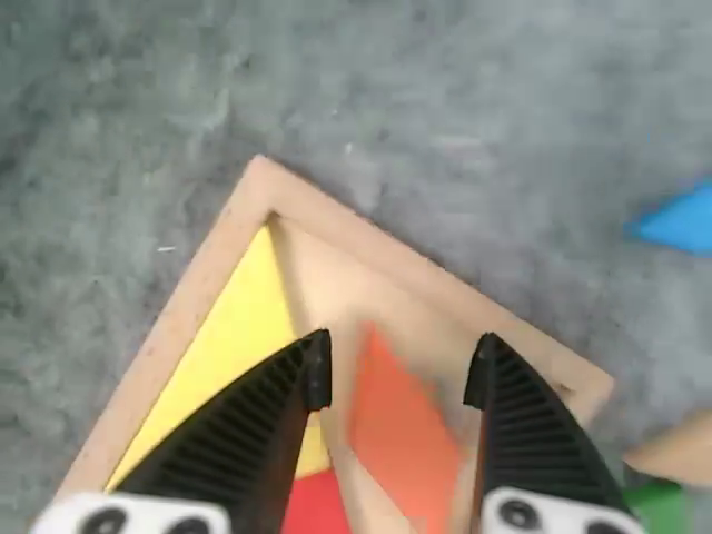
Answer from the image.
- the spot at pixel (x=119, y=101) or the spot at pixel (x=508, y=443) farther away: the spot at pixel (x=119, y=101)
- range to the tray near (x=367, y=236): 13.8 centimeters
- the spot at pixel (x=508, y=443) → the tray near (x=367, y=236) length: 6.6 centimeters
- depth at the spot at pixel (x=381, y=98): 14.5 centimeters
